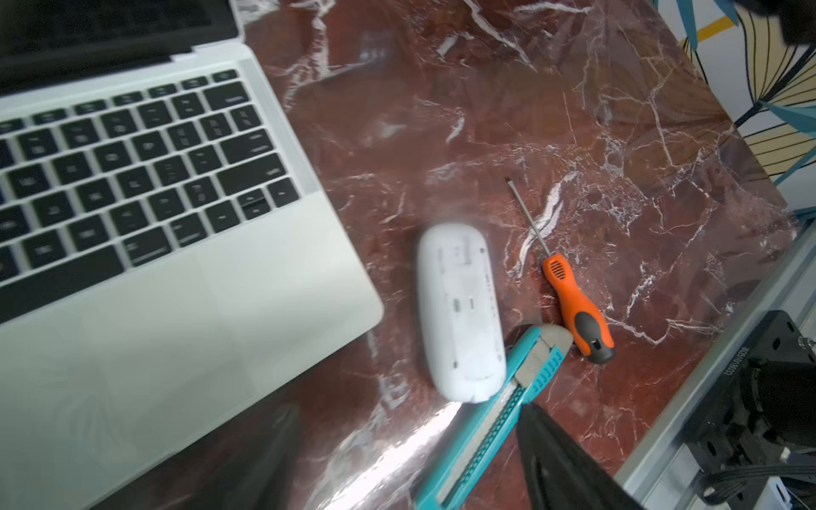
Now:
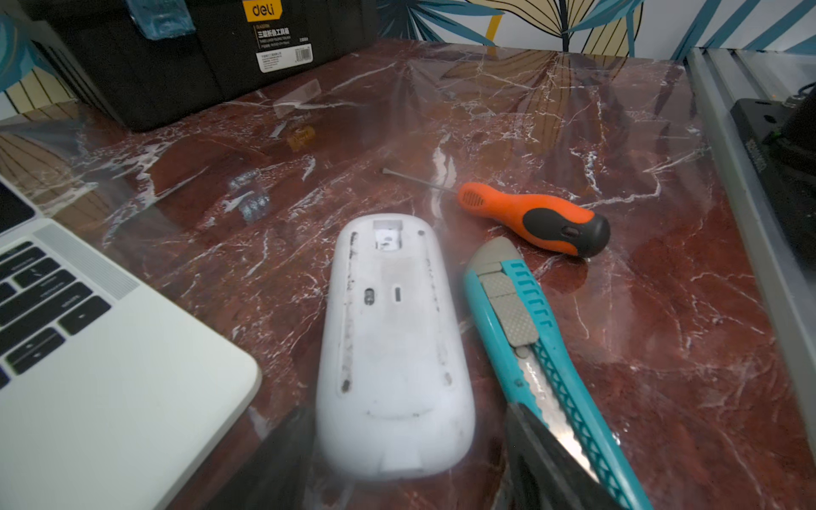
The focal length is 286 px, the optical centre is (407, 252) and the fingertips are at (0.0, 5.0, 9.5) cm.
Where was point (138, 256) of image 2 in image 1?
[311, 142]
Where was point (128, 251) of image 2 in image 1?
[303, 130]
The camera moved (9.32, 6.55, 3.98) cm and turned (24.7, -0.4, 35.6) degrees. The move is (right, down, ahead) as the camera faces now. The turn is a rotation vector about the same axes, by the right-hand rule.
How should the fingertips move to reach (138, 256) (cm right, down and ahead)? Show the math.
In image 1: (311, 142)
Lens distortion: small
Corrected for the turn = (311, 142) rotated by (-24.7, 0.4, -35.6) degrees = (307, 336)
Parallax in x = 307 - 138 = 169 px
Pixels from centre = 307 - 407 = -100 px
Depth = (focal length * move right - pixels from centre * move ahead) / parallax = (286 * 9.32 - (-100) * 3.98) / 169 = (2665.52 - (-398)) / 169 = 3063.52 / 169 = 18.1 cm
Right of the camera ~ -17.2 cm
Down from the camera ~ 0.2 cm
Offset = (right, down, depth) - fingertips = (-17.2, 0.2, 18.1) - (0.0, 5.0, 9.5) = (-17.2, -4.8, 8.6) cm
If I closed now, would that point be between the fingertips? no
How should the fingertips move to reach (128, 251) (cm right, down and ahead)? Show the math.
In image 1: (303, 130)
Lens distortion: small
Corrected for the turn = (303, 130) rotated by (-24.7, 0.4, -35.6) degrees = (296, 331)
Parallax in x = 296 - 128 = 168 px
Pixels from centre = 296 - 407 = -111 px
Depth = (focal length * move right - pixels from centre * move ahead) / parallax = (286 * 9.32 - (-111) * 3.98) / 168 = (2665.52 - (-441.78)) / 168 = 3107.3 / 168 = 18.5 cm
Right of the camera ~ -18.2 cm
Down from the camera ~ -0.1 cm
Offset = (right, down, depth) - fingertips = (-18.2, -0.1, 18.5) - (0.0, 5.0, 9.5) = (-18.2, -5.1, 9.0) cm
If I closed now, would that point be between the fingertips? no
